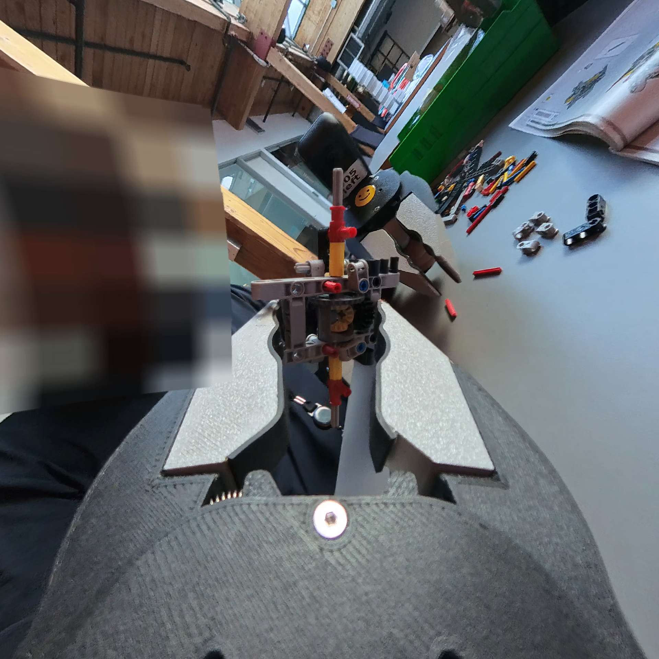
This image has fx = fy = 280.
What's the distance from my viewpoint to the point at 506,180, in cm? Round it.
33 cm
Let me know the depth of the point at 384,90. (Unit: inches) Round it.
140 in
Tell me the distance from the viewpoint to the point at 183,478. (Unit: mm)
60 mm
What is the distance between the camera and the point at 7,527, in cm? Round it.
24 cm
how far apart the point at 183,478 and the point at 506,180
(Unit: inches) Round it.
16 in
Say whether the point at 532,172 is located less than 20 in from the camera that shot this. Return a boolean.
true
